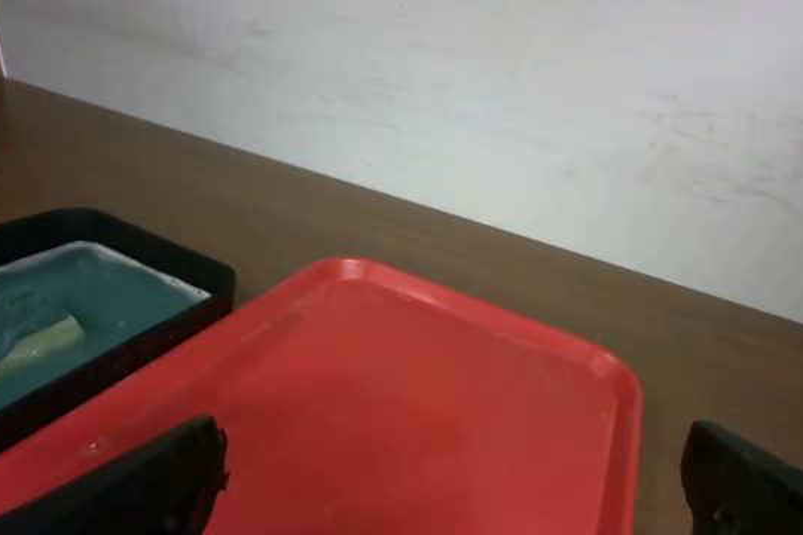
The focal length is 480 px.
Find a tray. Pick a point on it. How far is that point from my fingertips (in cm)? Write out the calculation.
Where the fingertips would meet: at (449, 442), depth ≈ 9.5 cm
Tray: at (423, 416), depth ≈ 33.1 cm
Forward = object depth - fingertip depth = 33.1 - 9.5 = 23.6 cm
Right of the fingertips ≈ -1.9 cm
Down from the fingertips ≈ 6.9 cm
Total distance = √(forward² + right² + down²) = √(23.6² + (-1.9)² + 6.9²) = 24.7 cm
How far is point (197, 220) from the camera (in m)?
0.518
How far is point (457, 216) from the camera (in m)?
0.657
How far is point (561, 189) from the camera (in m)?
0.601
